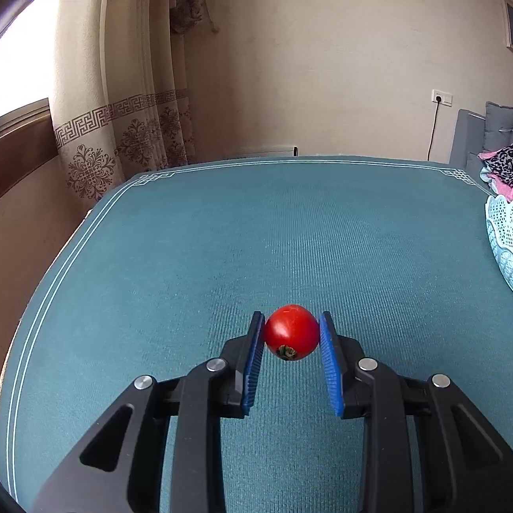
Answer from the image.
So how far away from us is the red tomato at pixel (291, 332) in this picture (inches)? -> ~4.4 in
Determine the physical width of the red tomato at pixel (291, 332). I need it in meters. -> ~0.027 m
